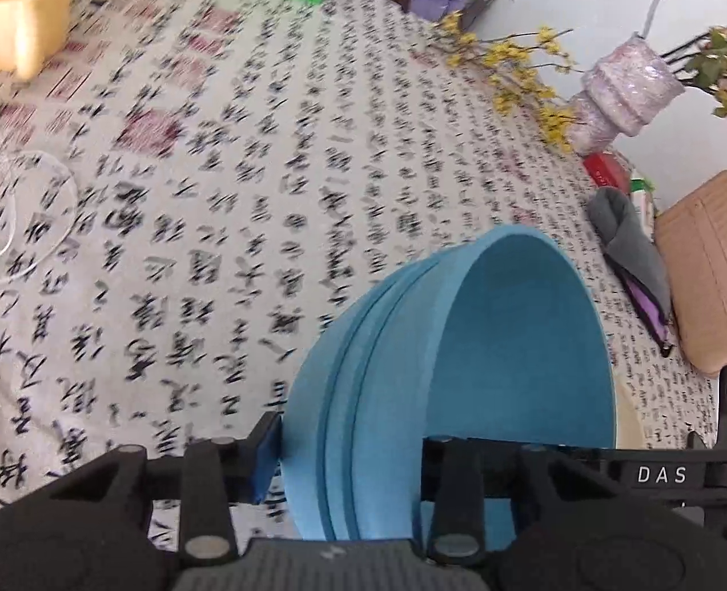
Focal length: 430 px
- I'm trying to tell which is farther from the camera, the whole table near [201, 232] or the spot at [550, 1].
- Probably the spot at [550, 1].
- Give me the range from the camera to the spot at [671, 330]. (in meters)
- It's about 0.573m away.
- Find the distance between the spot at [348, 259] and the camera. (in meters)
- Around 0.312m.
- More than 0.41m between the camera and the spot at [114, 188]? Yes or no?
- No.
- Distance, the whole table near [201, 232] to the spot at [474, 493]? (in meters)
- The distance is about 0.242m.
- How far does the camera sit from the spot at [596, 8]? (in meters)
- It's 1.069m away.
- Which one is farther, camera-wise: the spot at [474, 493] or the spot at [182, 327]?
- Looks like the spot at [182, 327].
